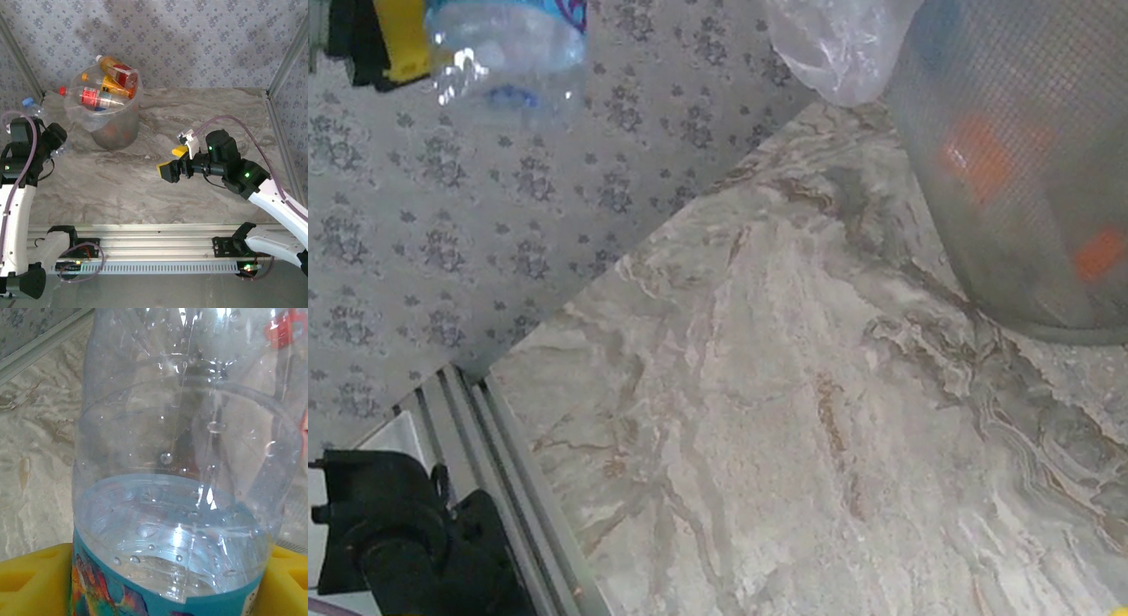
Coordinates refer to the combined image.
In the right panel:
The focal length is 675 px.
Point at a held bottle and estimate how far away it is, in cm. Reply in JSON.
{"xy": [510, 36], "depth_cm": 31.4}
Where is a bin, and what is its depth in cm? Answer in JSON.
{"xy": [1104, 166], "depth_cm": 30.7}
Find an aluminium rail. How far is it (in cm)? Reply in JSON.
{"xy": [534, 529], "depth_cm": 53.0}
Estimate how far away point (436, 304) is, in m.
0.689
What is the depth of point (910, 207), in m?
0.562
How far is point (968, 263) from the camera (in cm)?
43.5
